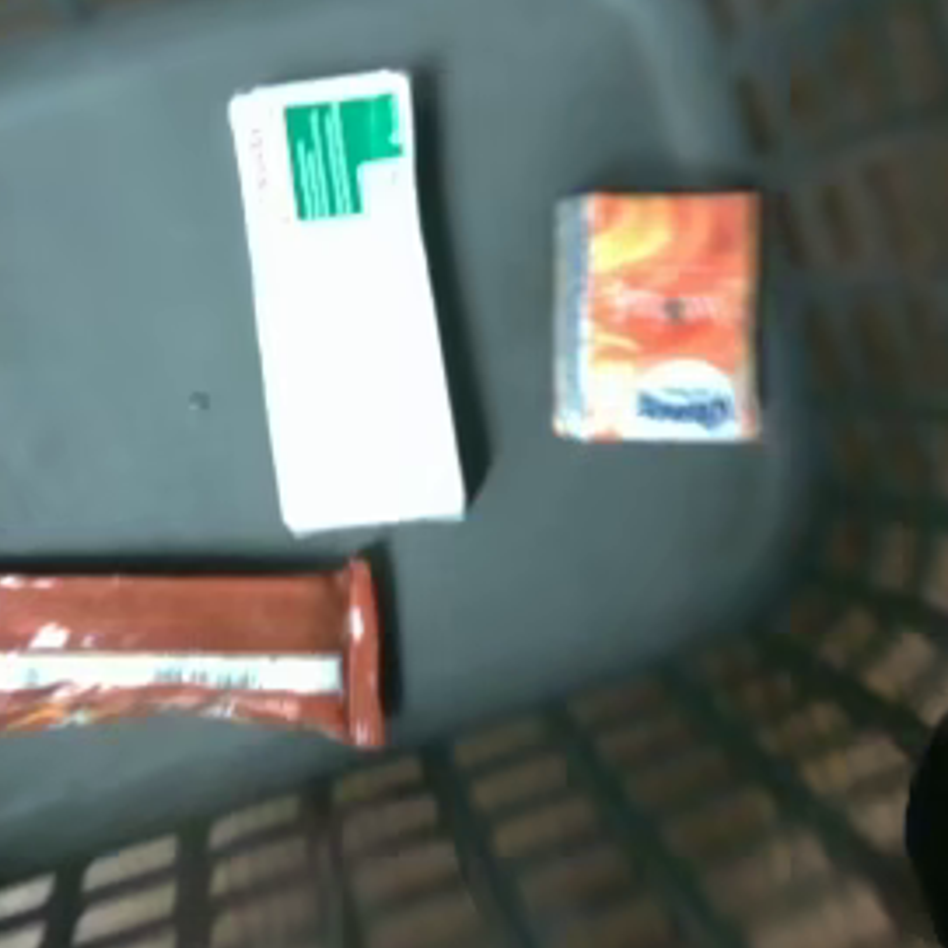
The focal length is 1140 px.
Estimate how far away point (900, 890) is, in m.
0.223
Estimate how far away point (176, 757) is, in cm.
33.6
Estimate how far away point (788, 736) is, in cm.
28.4
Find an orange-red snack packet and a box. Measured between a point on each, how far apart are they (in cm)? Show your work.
Orange-red snack packet: pixel (659, 246), depth ≈ 32.3 cm
Box: pixel (323, 134), depth ≈ 31.9 cm
Offset across the image ≈ 10.0 cm
Depth offset = 32.3 - 31.9 = 0.4 cm
Straight-line distance = √(offset across the image² + depth offset²) = √(10.0² + 0.4²) = 10.0 cm
